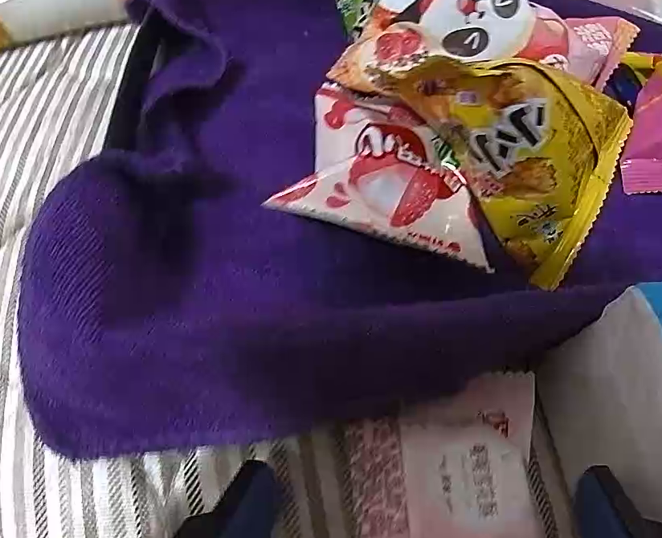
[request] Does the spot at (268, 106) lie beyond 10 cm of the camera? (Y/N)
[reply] Y
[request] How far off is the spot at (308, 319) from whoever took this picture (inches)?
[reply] 4.1
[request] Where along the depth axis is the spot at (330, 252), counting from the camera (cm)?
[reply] 15.2
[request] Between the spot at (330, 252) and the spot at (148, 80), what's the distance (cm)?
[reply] 9.5
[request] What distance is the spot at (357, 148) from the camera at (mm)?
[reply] 151
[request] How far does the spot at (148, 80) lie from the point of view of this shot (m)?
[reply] 0.164
